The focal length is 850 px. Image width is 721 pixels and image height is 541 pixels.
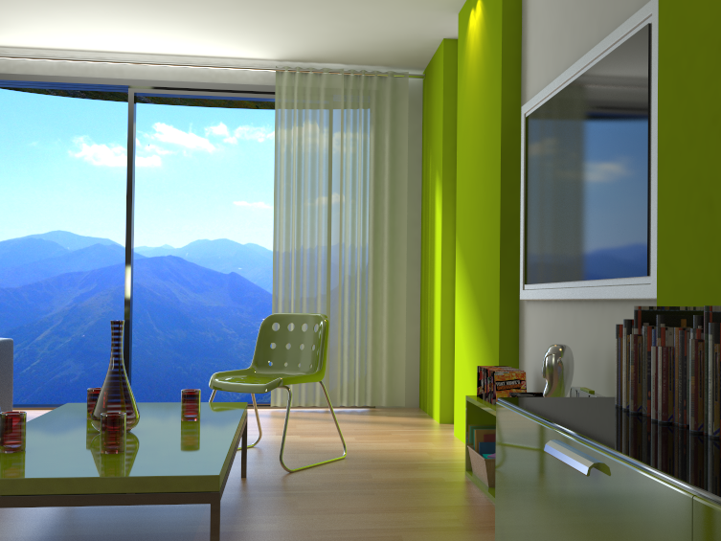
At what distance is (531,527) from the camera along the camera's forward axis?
5.93ft

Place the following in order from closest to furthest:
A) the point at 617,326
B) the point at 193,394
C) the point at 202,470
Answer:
the point at 617,326
the point at 202,470
the point at 193,394

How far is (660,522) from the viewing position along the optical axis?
1184 mm

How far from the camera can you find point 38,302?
12.1m

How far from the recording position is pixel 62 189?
40.1 feet

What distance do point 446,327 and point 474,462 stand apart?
193 cm

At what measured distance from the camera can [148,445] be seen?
278 centimetres

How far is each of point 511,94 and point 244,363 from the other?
29.8 ft

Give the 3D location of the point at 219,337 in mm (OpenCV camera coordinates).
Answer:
(-2073, 991, 12637)

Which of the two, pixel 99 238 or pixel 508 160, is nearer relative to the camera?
pixel 508 160

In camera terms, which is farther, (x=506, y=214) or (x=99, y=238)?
(x=99, y=238)

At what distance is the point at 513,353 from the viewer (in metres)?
4.17

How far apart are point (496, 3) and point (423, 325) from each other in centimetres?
279

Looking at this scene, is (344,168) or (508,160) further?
(344,168)

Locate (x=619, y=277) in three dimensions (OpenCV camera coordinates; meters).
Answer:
(0.88, 0.02, 2.83)

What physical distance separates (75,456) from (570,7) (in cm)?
255

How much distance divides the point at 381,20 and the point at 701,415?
4386 mm

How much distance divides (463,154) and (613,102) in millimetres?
2183

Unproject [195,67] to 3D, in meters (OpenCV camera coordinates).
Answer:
(-1.23, -1.52, 6.43)

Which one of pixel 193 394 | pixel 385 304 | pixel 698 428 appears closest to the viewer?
pixel 698 428

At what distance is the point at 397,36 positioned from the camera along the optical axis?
5.82 m

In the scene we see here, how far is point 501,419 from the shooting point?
2084 millimetres

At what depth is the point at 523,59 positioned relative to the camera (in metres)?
4.19
